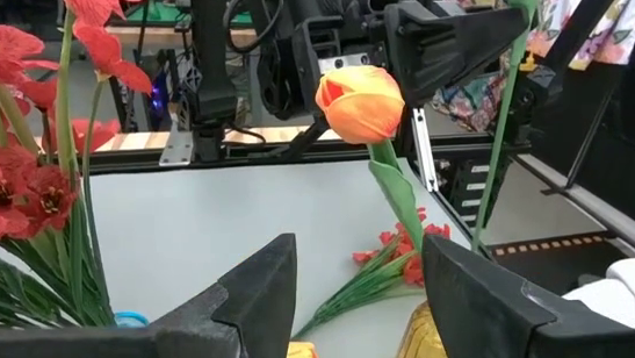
I want to know how far the spot at pixel (605,250) is from the camera. I need it in mm. Tell me briefly.
1827 mm, roughly.
I want to know how far the spot at pixel (65,277) is from the camera. I need it in mm. Tell me briefly.
180 mm, roughly.
I want to know how far the spot at pixel (204,13) is from the camera. I need it in mm. Tell me briefly.
505 mm, roughly.
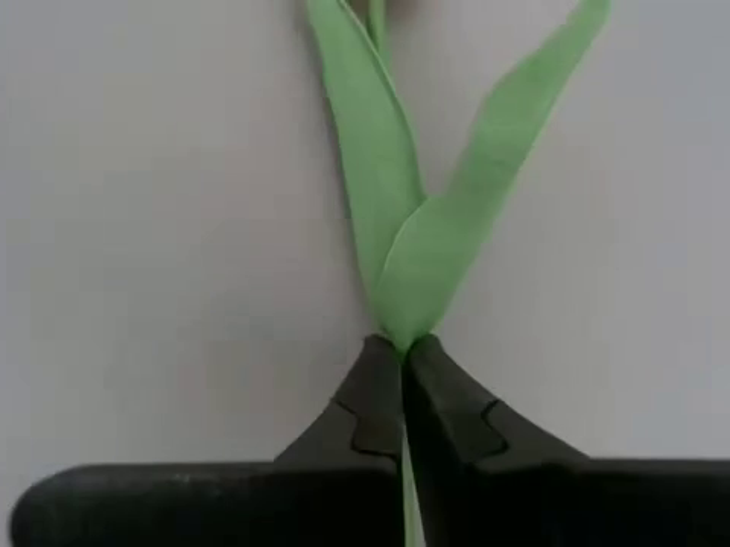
I want to know how far the spot at pixel (35,389) is from the camera. I need it in mm. Tell me briefly.
106 mm, roughly.
I want to know how far the spot at pixel (504,260) is from the camera. I need it in mm. Tell me briefly.
120 mm, roughly.
I want to know how far the spot at pixel (522,271) is from the camera. I need it in mm. Tell me briefly.
121 mm, roughly.
